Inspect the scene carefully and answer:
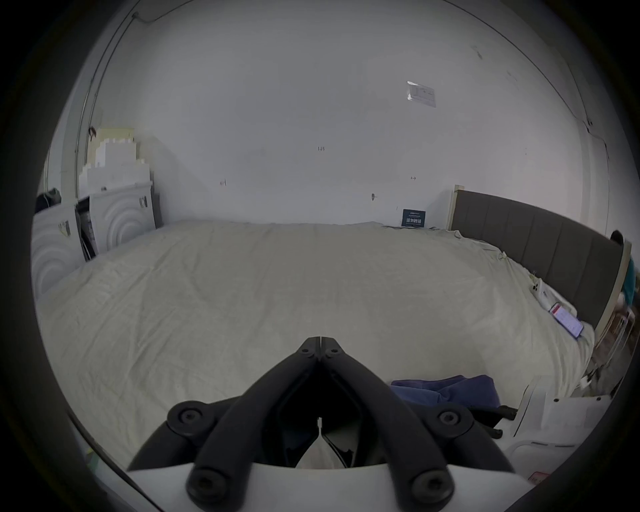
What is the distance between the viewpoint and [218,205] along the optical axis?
1.142 m

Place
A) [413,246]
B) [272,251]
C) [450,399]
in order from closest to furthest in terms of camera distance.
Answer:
1. [450,399]
2. [272,251]
3. [413,246]

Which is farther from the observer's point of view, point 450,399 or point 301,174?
point 301,174

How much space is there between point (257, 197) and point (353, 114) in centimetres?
80.3

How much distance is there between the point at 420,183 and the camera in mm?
1092

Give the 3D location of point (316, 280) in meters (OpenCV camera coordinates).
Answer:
(-0.010, 0.060, 0.475)

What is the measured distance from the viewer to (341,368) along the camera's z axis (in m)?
0.076

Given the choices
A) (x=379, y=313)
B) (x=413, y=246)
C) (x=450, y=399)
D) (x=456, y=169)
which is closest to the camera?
(x=450, y=399)

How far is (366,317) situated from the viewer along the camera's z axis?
353 mm

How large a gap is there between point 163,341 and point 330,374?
0.343 metres

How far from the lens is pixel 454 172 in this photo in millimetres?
1048

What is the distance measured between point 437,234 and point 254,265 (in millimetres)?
980

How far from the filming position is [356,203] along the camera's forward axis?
45.33 inches

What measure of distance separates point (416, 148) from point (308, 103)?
29.18 inches

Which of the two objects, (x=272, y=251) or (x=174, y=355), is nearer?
(x=174, y=355)

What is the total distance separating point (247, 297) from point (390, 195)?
107.5 cm

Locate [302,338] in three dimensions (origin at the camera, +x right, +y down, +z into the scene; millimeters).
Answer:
(-31, 139, 299)

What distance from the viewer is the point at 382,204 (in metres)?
1.153

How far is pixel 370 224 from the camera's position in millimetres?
1092

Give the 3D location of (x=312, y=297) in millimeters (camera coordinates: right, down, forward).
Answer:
(-18, 90, 408)

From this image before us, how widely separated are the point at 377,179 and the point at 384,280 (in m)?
0.840

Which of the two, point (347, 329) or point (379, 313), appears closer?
point (347, 329)

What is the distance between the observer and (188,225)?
1.001 metres
